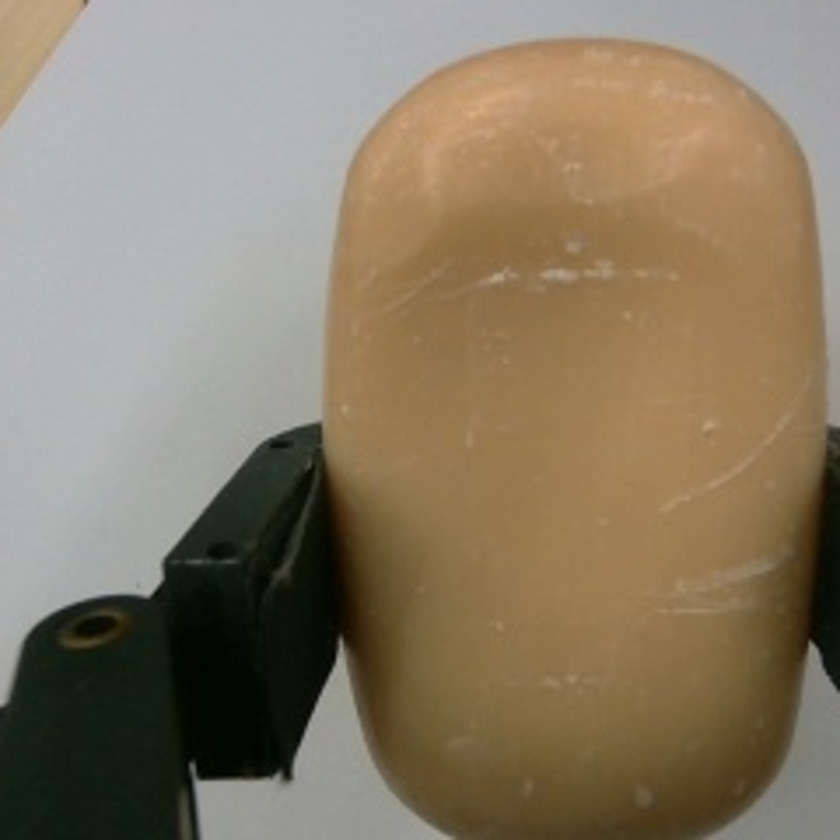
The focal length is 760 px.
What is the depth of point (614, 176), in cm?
7.7
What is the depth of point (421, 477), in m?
0.081
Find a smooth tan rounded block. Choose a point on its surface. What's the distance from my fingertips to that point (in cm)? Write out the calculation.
Where the fingertips would meet: at (569, 470), depth ≈ 11.4 cm
Smooth tan rounded block: at (572, 379), depth ≈ 7.8 cm
Forward = object depth - fingertip depth = 7.8 - 11.4 = -3.6 cm
Right of the fingertips ≈ -0.3 cm
Down from the fingertips ≈ -1.2 cm
Total distance = √(forward² + right² + down²) = √((-3.6)² + (-0.3)² + (-1.2)²) = 3.8 cm
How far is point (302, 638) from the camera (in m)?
0.080
